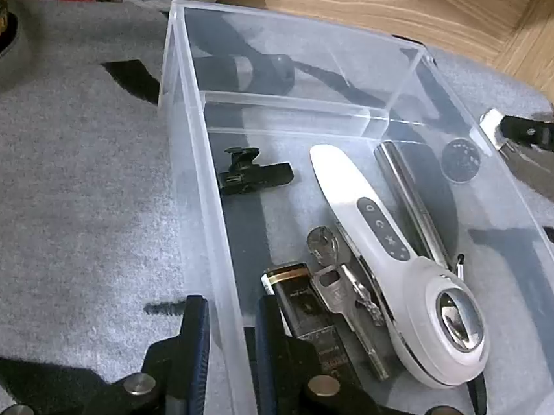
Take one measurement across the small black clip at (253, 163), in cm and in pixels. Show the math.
Actual size: about 2.3 cm
Edges: (251, 147), (257, 189)
Size in pixels = sqrt((257 - 251)^2 + (189 - 147)^2) = 42 px
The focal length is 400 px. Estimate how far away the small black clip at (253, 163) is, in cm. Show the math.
Depth = focal length * actual size / size in pixels = 400 * 2.3 / 42 = 21.9 cm
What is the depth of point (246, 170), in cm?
20.5
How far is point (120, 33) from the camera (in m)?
0.258
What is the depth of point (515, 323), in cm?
16.0
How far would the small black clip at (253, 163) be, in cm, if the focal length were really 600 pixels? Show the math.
Depth = focal length * actual size / size in pixels = 600 * 2.3 / 42 = 32.9 cm
